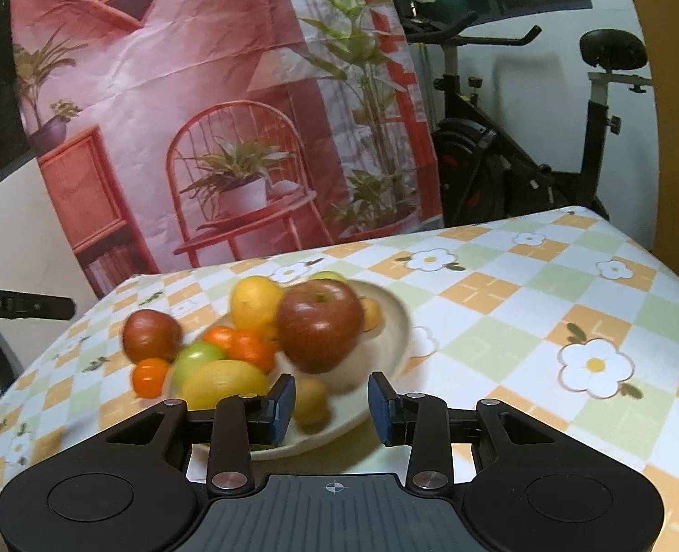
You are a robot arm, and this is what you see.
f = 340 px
Is point (321, 308) farther from the camera than point (124, 116)?
Nope.
What's the z-distance of point (622, 354) from the camera?
Approx. 6.5 in.
Which is the more faraway one, the small yellowish fruit @ (310, 401) or point (370, 191)?
Point (370, 191).
Depth order question: does point (440, 61) come after point (177, 176) going away from the camera?
Yep.
Camera distance of point (190, 272)?
Approx. 22.1 in.
I want to know how far the small yellowish fruit @ (310, 401) is from point (370, 191).
Approx. 40.0 in.
